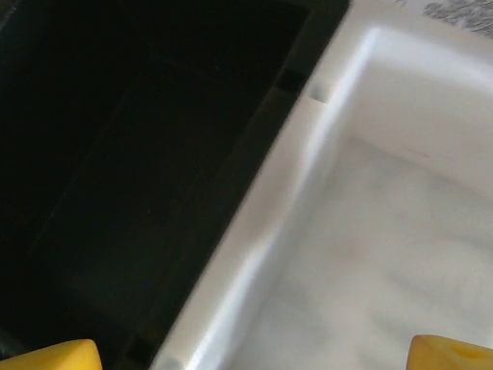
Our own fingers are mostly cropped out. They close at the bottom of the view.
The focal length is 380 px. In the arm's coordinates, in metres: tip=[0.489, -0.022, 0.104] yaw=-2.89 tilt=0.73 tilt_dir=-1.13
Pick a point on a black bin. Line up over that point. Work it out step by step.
Black bin: at (113, 157)
Spot straight below the gripper: (283, 339)
Error right in the image ≈ -0.086 m
Error up in the image ≈ 0.094 m
Image right, in the arm's axes = (cos(yaw), sin(yaw)) = (cos(-2.89), sin(-2.89)) = (-0.969, -0.249)
Image up, in the arm's axes = (-sin(yaw), cos(yaw)) = (0.249, -0.969)
Move = error right · image right + error up · image up = -0.086 · (-0.969, -0.249) + 0.094 · (0.249, -0.969) = (0.107, -0.070) m
Goal = tip + move = (0.489, -0.022) + (0.107, -0.070) = (0.596, -0.092) m
Length of the move = √(0.107² + (-0.070)²) = 0.128 m
Lined up to begin with (within 0.02 m)? 0.128 ≥ 0.02, so no
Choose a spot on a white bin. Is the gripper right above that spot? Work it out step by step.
White bin: at (401, 273)
Spot straight below the gripper: (283, 339)
Error right in the image ≈ 0.055 m
Error up in the image ≈ 0.027 m
Image right, in the arm's axes = (cos(yaw), sin(yaw)) = (cos(-2.89), sin(-2.89)) = (-0.969, -0.249)
Image up, in the arm's axes = (-sin(yaw), cos(yaw)) = (0.249, -0.969)
Move = error right · image right + error up · image up = 0.055 · (-0.969, -0.249) + 0.027 · (0.249, -0.969) = (-0.047, -0.040) m
Goal = tip + move = (0.489, -0.022) + (-0.047, -0.040) = (0.442, -0.062) m
Length of the move = √((-0.047)² + (-0.040)²) = 0.062 m
Lined up (within 0.02 m)? 0.062 ≥ 0.02, so no
